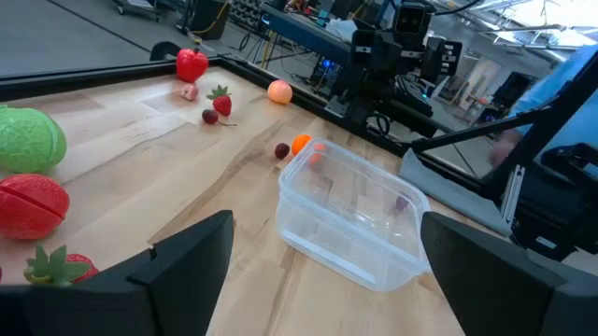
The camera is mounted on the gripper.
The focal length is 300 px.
Q: Is the tool tip left of the small strawberry seen at (222, 104)? Reply YES or NO.
A: NO
Q: how far do the fingers have to go forward to get to the small strawberry seen at (222, 104)
Answer in a sentence.
A: Ignoring sideways offset, the small strawberry seen at (222, 104) is ahead of the fingertips along the gripper's pointing direction by 32.7 cm.
